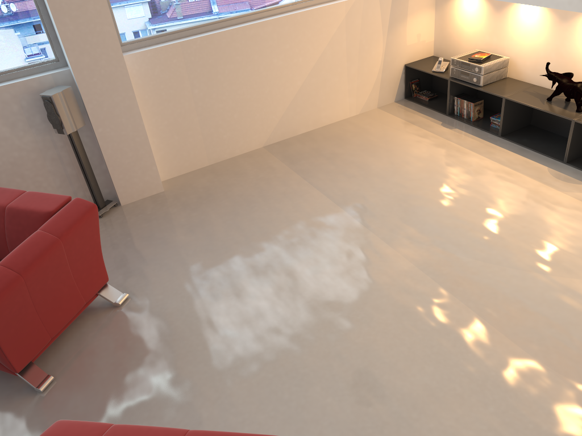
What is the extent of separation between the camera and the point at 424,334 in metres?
2.87

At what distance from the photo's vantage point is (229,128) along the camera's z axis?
490cm

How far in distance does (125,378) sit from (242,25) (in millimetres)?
3180

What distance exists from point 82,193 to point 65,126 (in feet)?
2.54

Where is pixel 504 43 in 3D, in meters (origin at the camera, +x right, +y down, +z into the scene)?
(2.04, -1.67, 4.80)

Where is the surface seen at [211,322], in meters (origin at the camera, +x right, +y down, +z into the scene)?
(-0.50, 0.65, 3.16)

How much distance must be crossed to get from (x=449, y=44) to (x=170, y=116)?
3.08 meters

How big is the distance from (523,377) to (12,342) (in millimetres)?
2714

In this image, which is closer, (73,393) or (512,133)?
(73,393)

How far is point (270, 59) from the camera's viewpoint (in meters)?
4.79

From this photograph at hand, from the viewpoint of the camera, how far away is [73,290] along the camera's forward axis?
3.12 metres

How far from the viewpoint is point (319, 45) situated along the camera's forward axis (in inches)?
195

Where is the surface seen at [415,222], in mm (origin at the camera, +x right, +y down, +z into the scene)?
(931, 32, 3778)

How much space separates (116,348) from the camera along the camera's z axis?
10.1 ft

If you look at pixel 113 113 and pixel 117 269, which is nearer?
pixel 117 269

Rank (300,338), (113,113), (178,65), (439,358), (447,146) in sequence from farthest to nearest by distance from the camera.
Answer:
(447,146) > (178,65) > (113,113) > (300,338) > (439,358)

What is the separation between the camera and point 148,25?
14.0 feet

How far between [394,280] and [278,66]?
101 inches

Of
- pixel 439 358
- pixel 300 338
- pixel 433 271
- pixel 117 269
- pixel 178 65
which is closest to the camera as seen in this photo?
pixel 439 358

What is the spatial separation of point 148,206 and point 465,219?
8.70 feet

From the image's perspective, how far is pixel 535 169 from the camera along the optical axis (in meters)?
4.19

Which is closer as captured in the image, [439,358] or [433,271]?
[439,358]

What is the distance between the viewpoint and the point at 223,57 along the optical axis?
4558 mm
